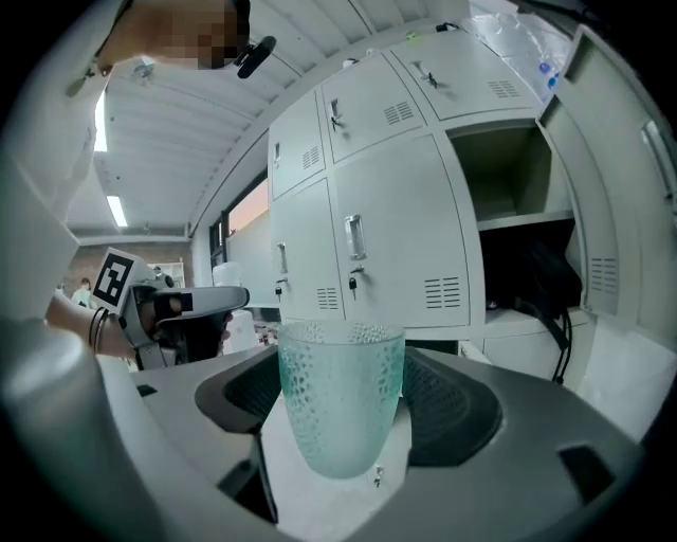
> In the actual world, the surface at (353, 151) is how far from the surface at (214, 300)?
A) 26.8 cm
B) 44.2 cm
B
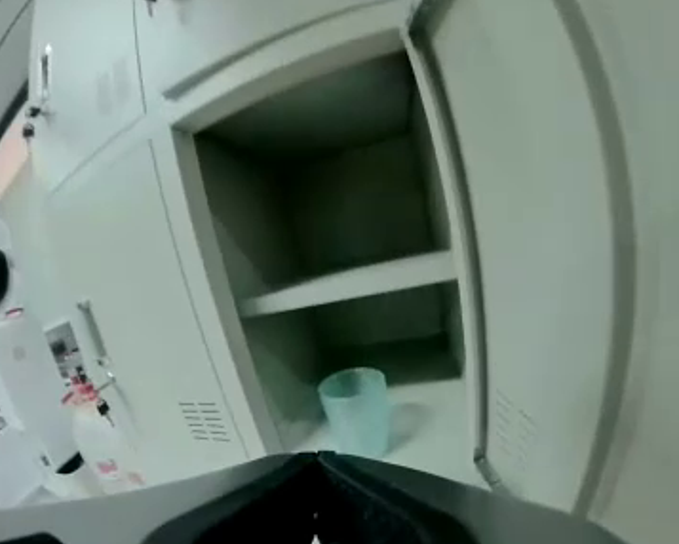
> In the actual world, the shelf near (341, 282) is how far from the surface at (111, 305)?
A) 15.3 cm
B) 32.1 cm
B
